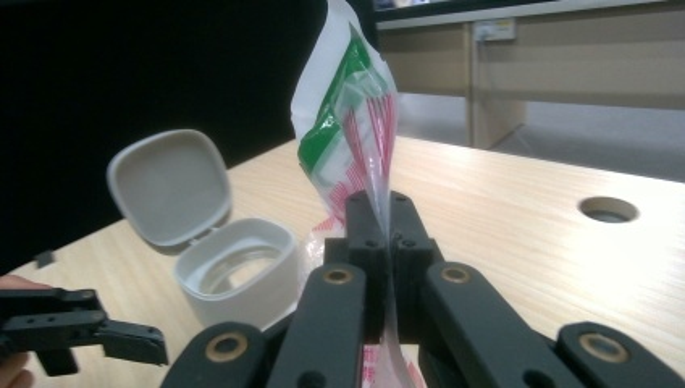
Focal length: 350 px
**Which sits in front relative to the camera, the point at (495, 143) or the point at (235, 138)?
A. the point at (235, 138)
B. the point at (495, 143)**
A

**Which sits in front relative to the camera, the point at (193, 332) or the point at (142, 80)?
A. the point at (193, 332)
B. the point at (142, 80)**
A

**Which sits in front relative to the camera, the point at (493, 249) or the point at (212, 112)?
A. the point at (212, 112)
B. the point at (493, 249)**
B

**distance from camera to the point at (231, 110)?
A. 470 mm
B. 1140 mm
C. 732 mm
D. 1775 mm**
C

**The point at (235, 138) from the point at (495, 143), distance?
A. 1679 mm
B. 3275 mm**
A

